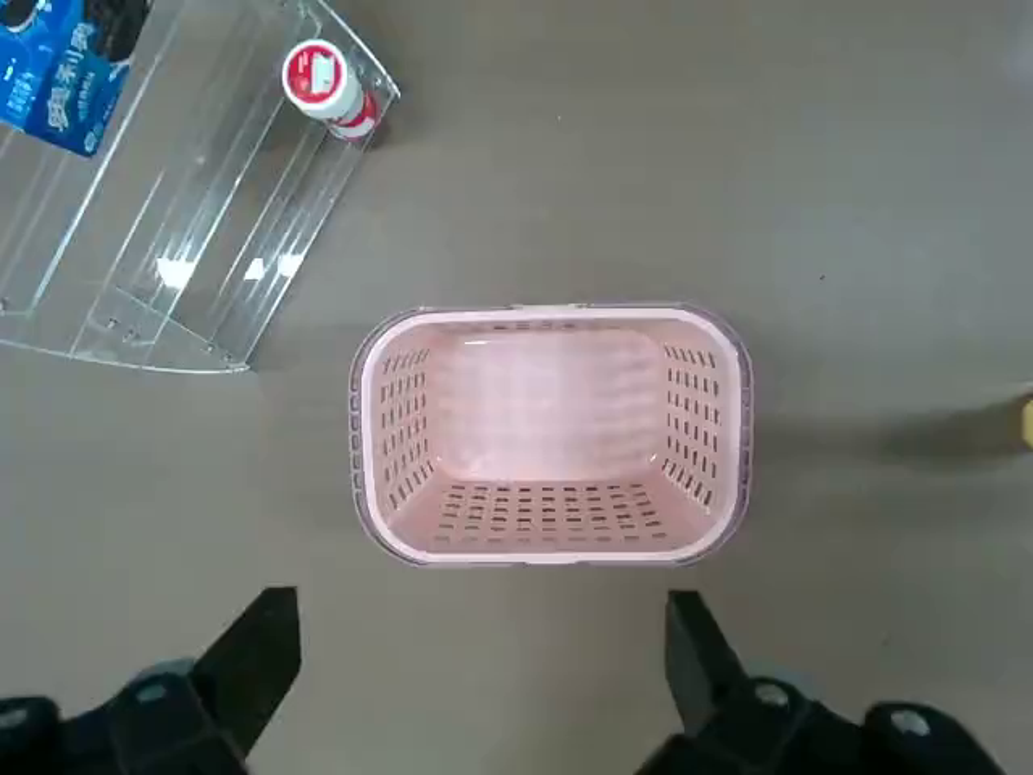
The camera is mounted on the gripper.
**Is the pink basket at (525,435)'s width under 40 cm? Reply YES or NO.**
YES

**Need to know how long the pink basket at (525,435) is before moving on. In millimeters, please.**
297 mm

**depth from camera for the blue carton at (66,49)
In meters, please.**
0.365 m

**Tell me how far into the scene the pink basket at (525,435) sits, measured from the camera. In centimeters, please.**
64.2 cm

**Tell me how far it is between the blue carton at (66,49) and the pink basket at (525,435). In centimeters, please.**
45.8 cm

